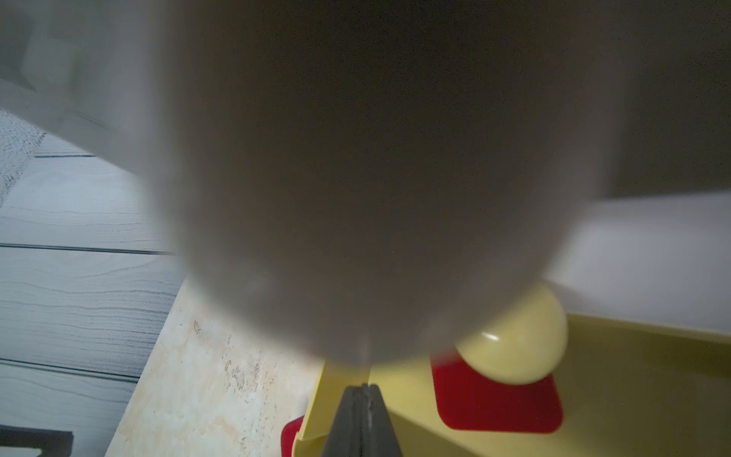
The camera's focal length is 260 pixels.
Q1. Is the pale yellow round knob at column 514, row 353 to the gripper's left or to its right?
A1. Right

